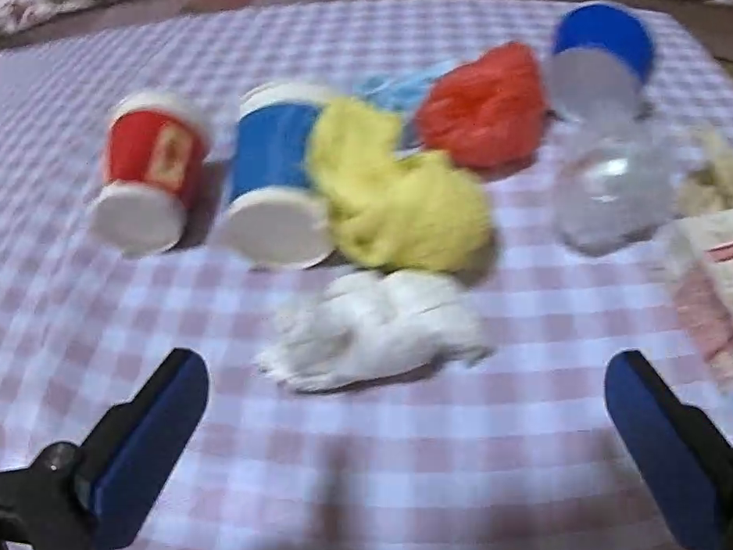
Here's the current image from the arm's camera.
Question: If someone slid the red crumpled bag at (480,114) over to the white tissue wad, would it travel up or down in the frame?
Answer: down

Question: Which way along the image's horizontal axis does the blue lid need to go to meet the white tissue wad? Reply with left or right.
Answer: left

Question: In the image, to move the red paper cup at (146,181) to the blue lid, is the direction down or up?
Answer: up

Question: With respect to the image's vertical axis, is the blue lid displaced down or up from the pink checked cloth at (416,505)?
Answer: up

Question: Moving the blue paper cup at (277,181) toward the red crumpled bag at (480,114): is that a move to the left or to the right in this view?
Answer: right

